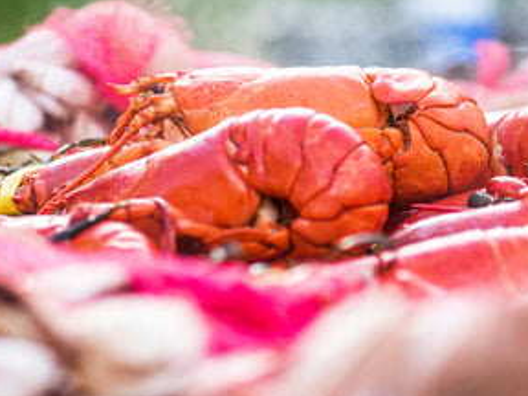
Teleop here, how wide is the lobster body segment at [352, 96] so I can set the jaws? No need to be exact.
About 7 centimeters
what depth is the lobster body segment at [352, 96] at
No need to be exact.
About 55 centimeters
